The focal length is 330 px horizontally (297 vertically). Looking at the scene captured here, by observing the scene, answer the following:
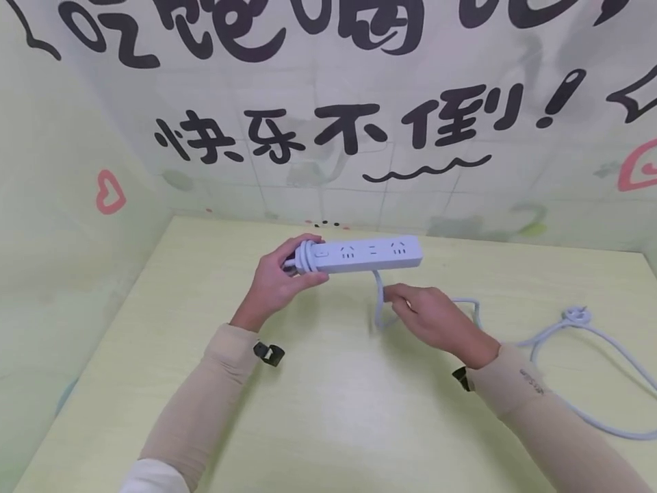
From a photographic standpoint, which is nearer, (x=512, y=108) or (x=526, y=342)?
(x=512, y=108)

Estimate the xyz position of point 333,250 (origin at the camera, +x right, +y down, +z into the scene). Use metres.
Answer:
(0.007, 0.006, 0.465)

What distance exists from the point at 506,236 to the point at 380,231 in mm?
251

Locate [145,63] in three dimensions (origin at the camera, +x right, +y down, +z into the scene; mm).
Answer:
(-247, -273, 426)

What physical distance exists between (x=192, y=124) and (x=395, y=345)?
526 mm

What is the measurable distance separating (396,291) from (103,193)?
1.643 feet

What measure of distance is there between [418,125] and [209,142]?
0.336 metres

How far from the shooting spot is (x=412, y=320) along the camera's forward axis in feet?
1.444

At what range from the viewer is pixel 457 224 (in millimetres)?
677

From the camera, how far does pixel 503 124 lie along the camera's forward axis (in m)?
0.486

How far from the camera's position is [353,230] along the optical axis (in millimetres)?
734

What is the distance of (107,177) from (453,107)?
550mm

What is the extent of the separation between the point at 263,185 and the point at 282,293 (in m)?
0.290

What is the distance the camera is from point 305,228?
74.1 centimetres

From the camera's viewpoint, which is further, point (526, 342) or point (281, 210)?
point (281, 210)

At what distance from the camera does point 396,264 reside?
454mm

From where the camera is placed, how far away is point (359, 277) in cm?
65.4

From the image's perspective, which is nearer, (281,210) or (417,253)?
(417,253)

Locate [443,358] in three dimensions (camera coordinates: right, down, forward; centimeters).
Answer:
(19.6, 21.0, 57.1)

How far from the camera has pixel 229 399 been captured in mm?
416

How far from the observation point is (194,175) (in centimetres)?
63.0
